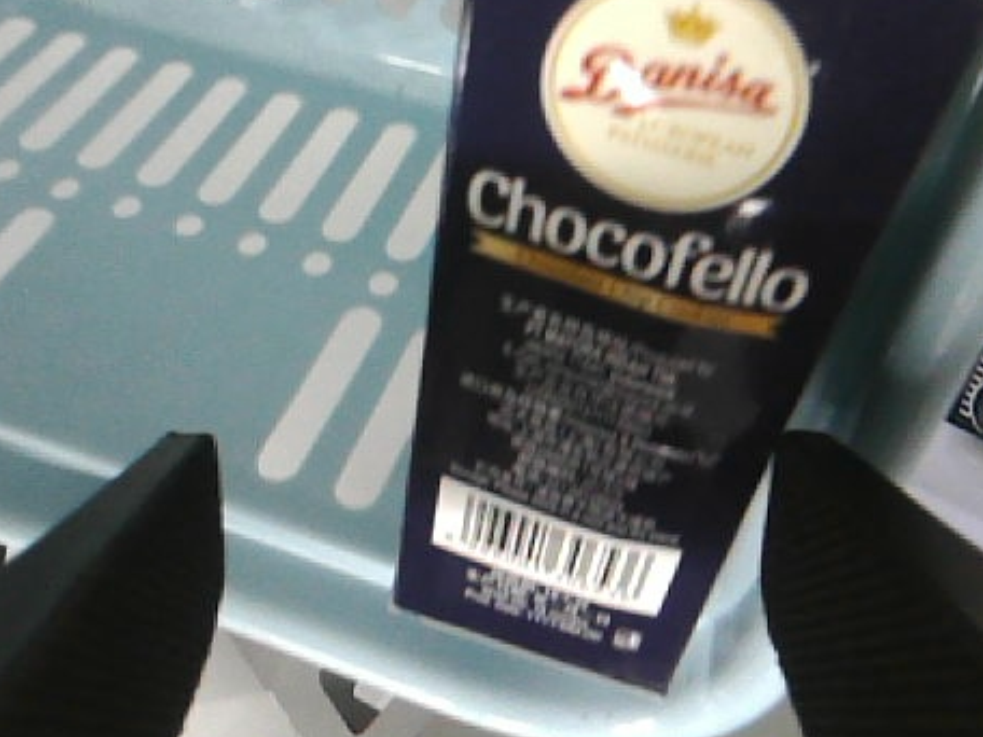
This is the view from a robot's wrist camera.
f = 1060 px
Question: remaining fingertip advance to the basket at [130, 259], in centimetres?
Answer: 14.2 centimetres

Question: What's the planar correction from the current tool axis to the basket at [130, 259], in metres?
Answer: Left by 0.088 metres, down by 0.024 metres

